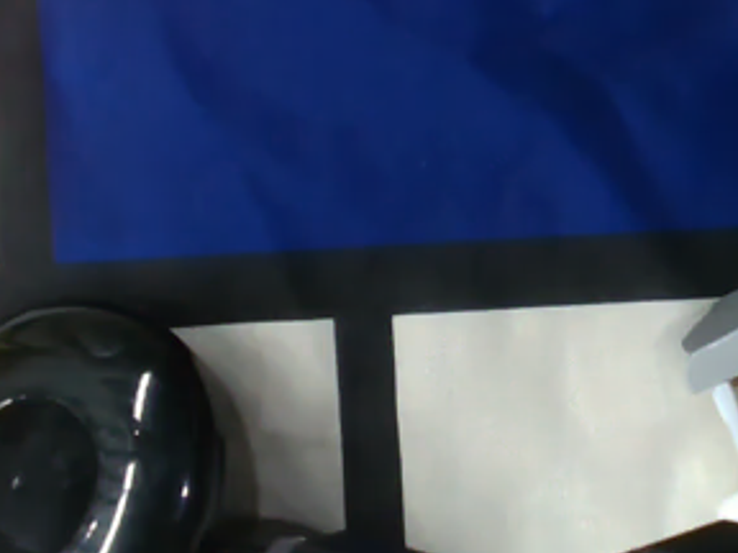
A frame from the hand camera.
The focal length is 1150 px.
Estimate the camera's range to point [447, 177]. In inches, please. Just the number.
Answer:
16.7
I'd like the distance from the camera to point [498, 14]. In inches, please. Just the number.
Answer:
16.5
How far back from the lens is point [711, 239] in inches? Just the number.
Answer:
16.2
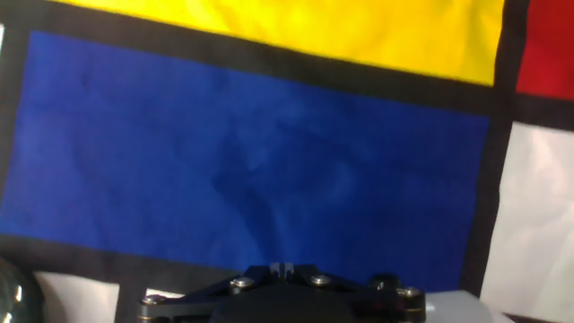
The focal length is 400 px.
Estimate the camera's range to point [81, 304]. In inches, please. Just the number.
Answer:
12.4
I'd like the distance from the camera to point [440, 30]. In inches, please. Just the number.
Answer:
12.8
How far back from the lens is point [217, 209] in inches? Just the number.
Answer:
12.6
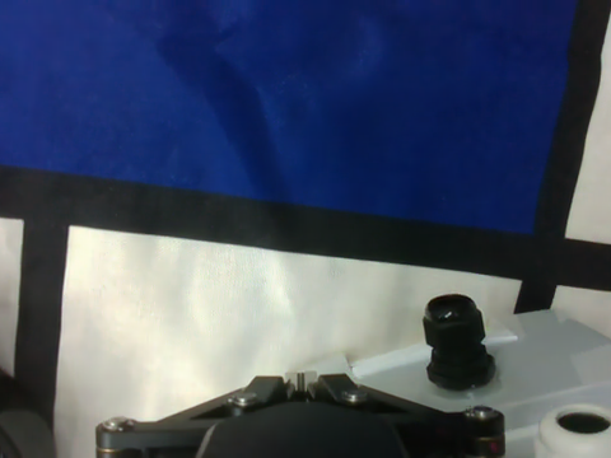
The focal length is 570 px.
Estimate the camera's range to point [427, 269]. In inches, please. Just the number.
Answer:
12.5
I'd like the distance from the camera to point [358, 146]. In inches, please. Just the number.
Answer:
11.8
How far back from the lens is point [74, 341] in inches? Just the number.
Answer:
11.8
